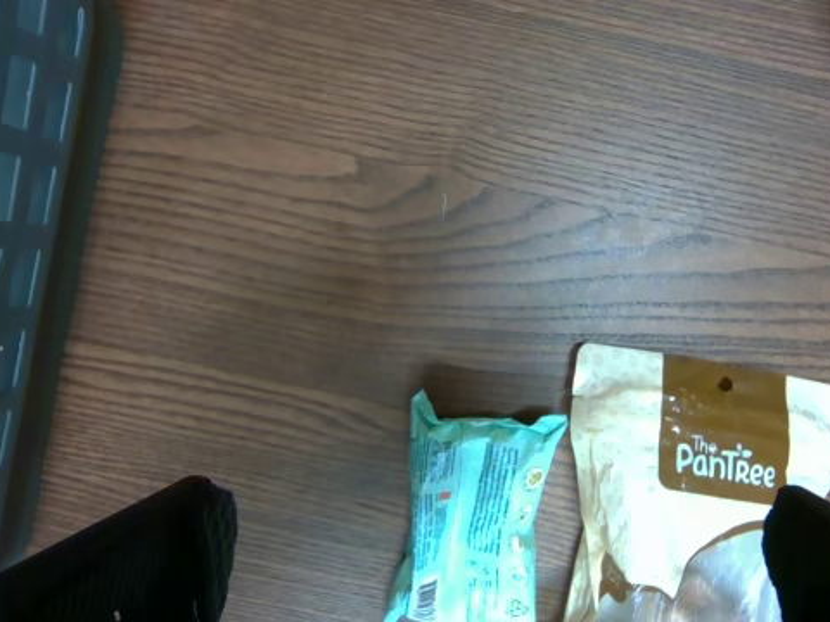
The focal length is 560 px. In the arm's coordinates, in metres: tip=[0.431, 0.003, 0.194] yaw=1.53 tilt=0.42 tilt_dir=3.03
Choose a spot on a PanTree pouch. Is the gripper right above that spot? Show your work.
PanTree pouch: pixel (697, 432)
Going straight down, the gripper lands at: (480, 362)
Gap right in the image ≈ 0.106 m
Gap up in the image ≈ -0.031 m
Image right, in the arm's axes = (cos(yaw), sin(yaw)) = (cos(1.53), sin(1.53)) = (0.041, 0.999)
Image up, in the arm's axes = (-sin(yaw), cos(yaw)) = (-0.999, 0.041)
Move = gap right × image right + gap up × image up = 0.106 × (0.041, 0.999) + (-0.031) × (-0.999, 0.041) = (0.035, 0.105) m
Target = tip + move = (0.431, 0.003) + (0.035, 0.105) = (0.466, 0.108) m
Length of the move = √(0.035² + 0.105²) = 0.111 m
Lined up (within 0.02 m)? 0.111 ≥ 0.02, so no
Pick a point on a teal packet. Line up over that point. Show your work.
Teal packet: pixel (479, 458)
Going straight down, the gripper lands at: (480, 362)
Gap right in the image ≈ 0.001 m
Gap up in the image ≈ -0.042 m
Image right, in the arm's axes = (cos(yaw), sin(yaw)) = (cos(1.53), sin(1.53)) = (0.041, 0.999)
Image up, in the arm's axes = (-sin(yaw), cos(yaw)) = (-0.999, 0.041)
Move = gap right × image right + gap up × image up = 0.001 × (0.041, 0.999) + (-0.042) × (-0.999, 0.041) = (0.042, -0.001) m
Target = tip + move = (0.431, 0.003) + (0.042, -0.001) = (0.473, 0.002) m
Length of the move = √(0.042² + (-0.001)²) = 0.042 m
Lined up to begin with (within 0.02 m)? 0.042 ≥ 0.02, so no
